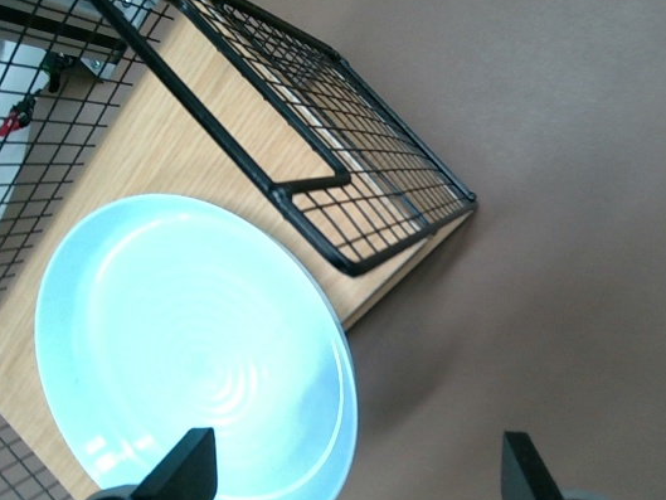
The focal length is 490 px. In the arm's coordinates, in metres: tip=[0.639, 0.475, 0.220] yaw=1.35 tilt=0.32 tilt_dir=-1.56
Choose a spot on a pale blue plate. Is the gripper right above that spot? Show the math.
Pale blue plate: pixel (180, 353)
Spot straight below the gripper: (469, 290)
Error right in the image ≈ -0.122 m
Error up in the image ≈ -0.002 m
Image right, in the arm's axes = (cos(yaw), sin(yaw)) = (cos(1.35), sin(1.35)) = (0.219, 0.976)
Image up, in the arm's axes = (-sin(yaw), cos(yaw)) = (-0.976, 0.219)
Move = error right × image right + error up × image up = -0.122 × (0.219, 0.976) + (-0.002) × (-0.976, 0.219) = (-0.025, -0.120) m
Goal = tip + move = (0.639, 0.475) + (-0.025, -0.120) = (0.614, 0.355) m
Distance to move = √((-0.025)² + (-0.120)²) = 0.123 m
Lined up (within 0.02 m)? 0.123 ≥ 0.02, so no
